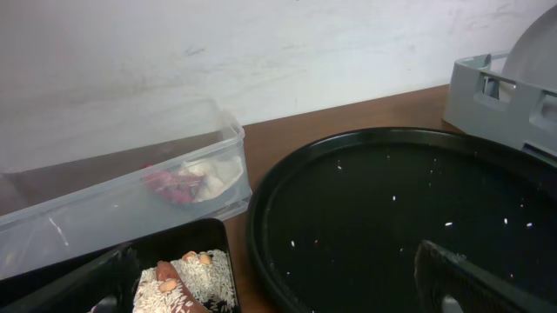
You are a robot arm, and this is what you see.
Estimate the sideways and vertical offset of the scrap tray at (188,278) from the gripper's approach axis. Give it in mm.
left by 93 mm, down by 167 mm
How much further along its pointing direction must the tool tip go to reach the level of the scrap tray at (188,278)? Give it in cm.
13.3 cm
